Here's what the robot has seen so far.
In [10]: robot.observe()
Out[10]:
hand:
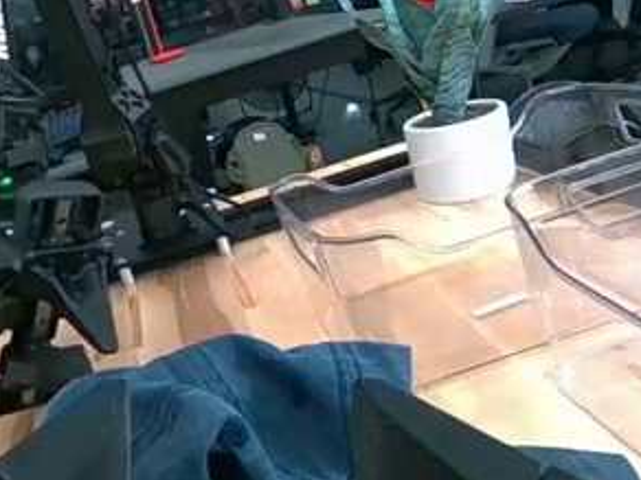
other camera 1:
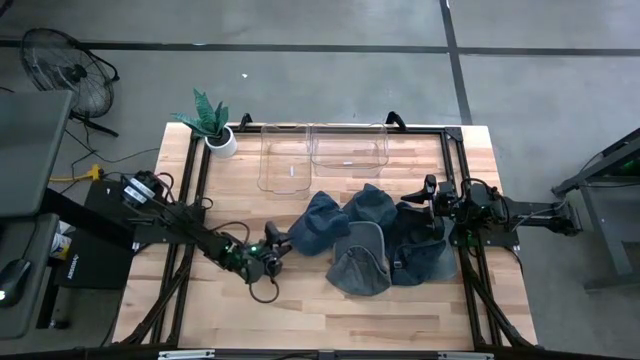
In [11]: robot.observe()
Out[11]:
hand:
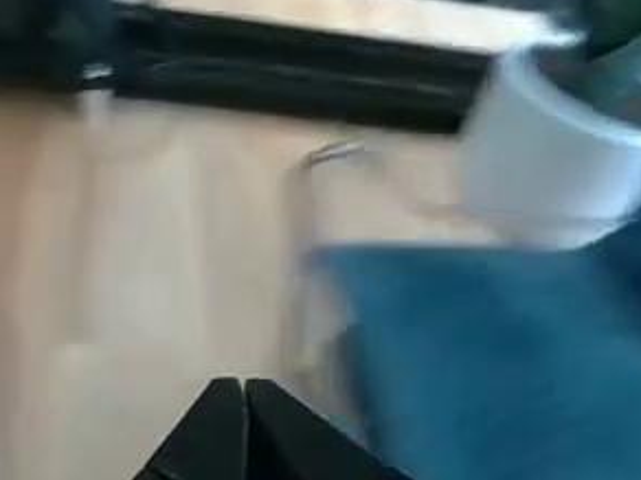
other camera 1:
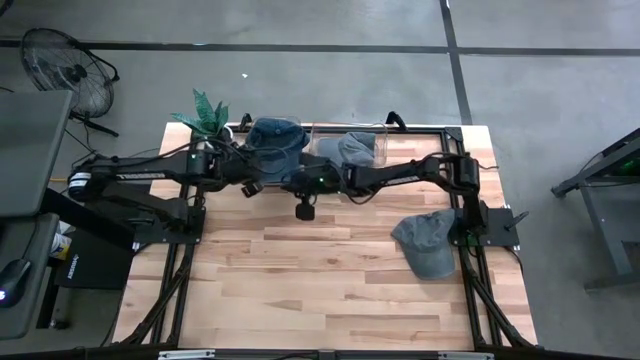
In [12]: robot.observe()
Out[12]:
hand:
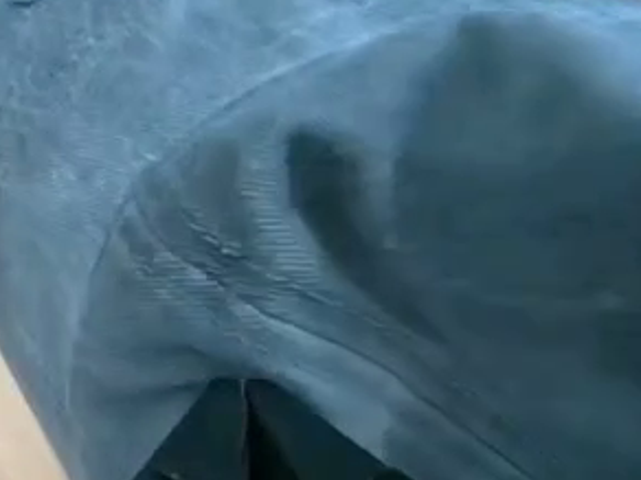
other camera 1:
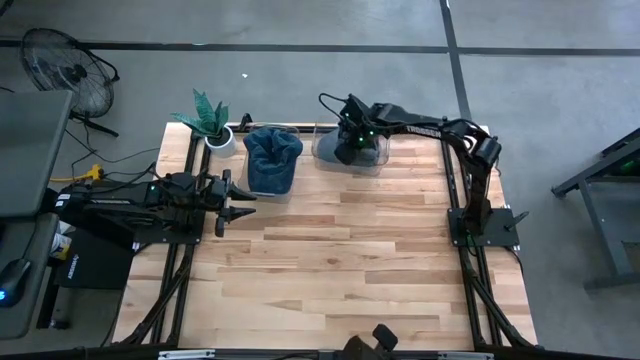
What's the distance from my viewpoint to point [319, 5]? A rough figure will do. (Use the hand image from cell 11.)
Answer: 54 centimeters.
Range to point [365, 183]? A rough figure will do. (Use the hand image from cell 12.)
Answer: 12 centimeters.
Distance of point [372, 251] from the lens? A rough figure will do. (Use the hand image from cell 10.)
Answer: 65 centimeters.
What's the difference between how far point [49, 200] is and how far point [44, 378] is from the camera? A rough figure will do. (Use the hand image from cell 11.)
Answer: 7 centimeters.
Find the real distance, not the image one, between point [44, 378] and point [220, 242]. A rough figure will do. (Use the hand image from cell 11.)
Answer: 11 centimeters.
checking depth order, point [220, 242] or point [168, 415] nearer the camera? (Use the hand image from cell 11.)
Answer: Point [168, 415].
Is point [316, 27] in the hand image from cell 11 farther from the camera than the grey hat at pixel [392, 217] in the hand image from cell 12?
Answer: Yes.
